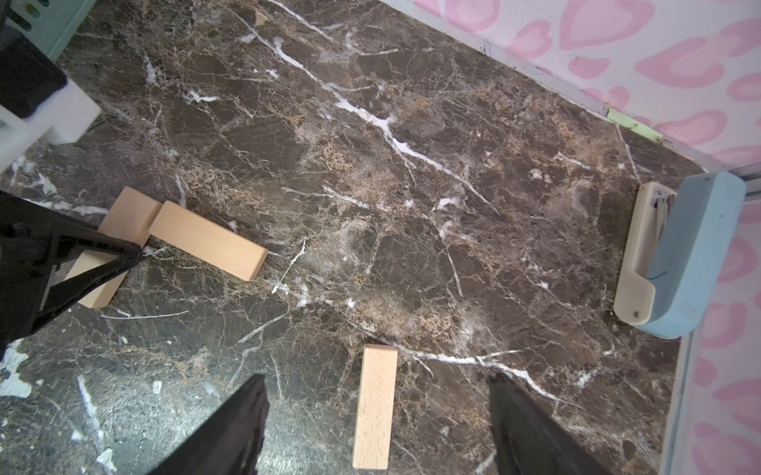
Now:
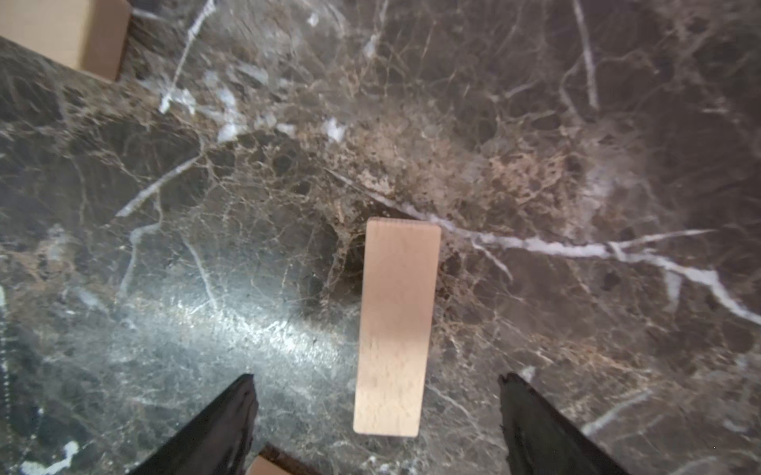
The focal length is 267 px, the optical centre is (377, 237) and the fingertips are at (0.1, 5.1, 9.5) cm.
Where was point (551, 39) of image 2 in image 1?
[441, 269]
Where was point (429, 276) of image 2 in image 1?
[393, 374]
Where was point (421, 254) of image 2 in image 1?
[389, 362]
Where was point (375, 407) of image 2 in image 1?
[365, 450]
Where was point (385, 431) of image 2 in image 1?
[370, 466]
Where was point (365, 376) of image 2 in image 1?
[360, 431]
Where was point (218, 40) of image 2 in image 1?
[303, 265]
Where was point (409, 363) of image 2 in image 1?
[383, 422]
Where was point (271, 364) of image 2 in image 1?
[306, 428]
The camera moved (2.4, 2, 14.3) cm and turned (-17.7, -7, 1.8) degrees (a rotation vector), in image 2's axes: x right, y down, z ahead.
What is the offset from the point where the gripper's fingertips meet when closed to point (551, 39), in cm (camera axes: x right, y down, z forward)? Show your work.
Same point in image 1: (441, 269)
Lens distortion: small, but non-square pixels can throw off triangulation
Depth ~ 10.6 cm
Right of the camera ~ 6.9 cm
Down from the camera ~ -7.4 cm
Offset = (right, down, depth) - fingertips = (6.9, -7.4, 10.6) - (0.1, 5.1, 9.5) = (6.8, -12.5, 1.1) cm
Is that point where the fingertips would close? no
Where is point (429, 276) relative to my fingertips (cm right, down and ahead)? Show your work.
Same point in image 1: (393, 374)
Lens distortion: small
Without the rotation = (393, 374) rotated by (17.7, 7, -1.8) degrees = (426, 282)
Parallax in y = 282 - 276 = 6 px, too small to triangulate
Depth ~ 10.6 cm
Right of the camera ~ 2.1 cm
Down from the camera ~ 1.4 cm
Offset = (right, down, depth) - fingertips = (2.1, 1.4, 10.6) - (0.1, 5.1, 9.5) = (2.0, -3.7, 1.1) cm
Is that point where the fingertips would close? no
